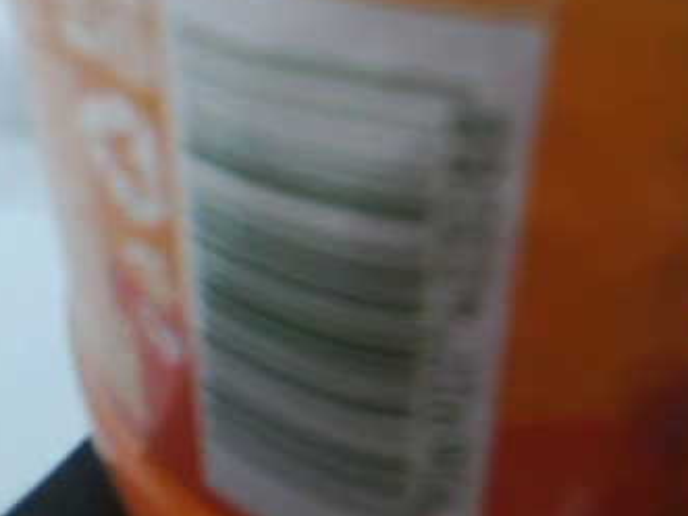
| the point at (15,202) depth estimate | 278 mm |
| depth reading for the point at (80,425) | 227 mm |
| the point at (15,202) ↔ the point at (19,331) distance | 47 mm |
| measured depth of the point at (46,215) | 276 mm |
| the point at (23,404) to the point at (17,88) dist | 122 mm |
